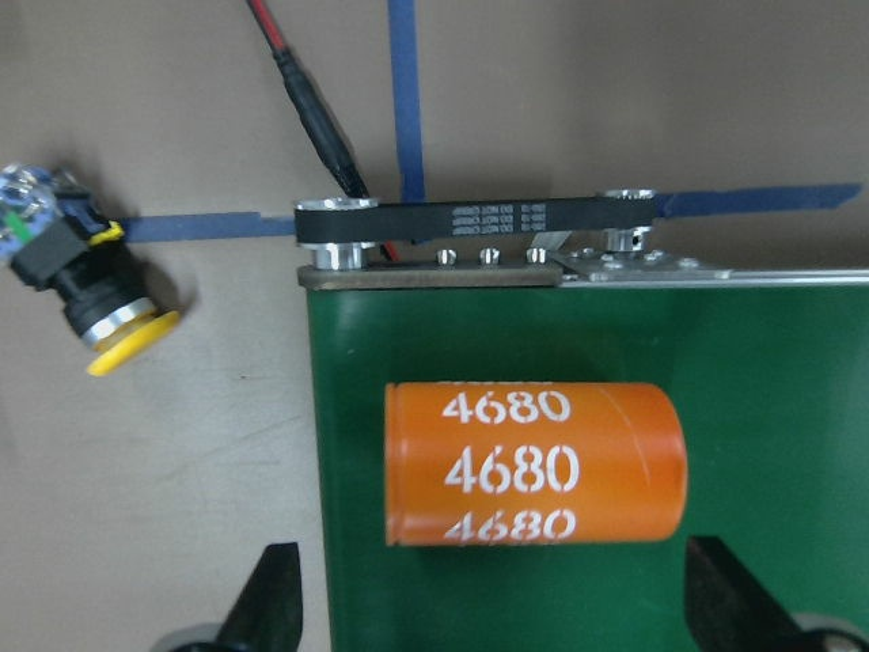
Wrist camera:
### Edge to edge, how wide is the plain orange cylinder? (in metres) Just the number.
0.043

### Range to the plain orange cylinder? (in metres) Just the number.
0.162

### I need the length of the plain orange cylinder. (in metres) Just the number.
0.080

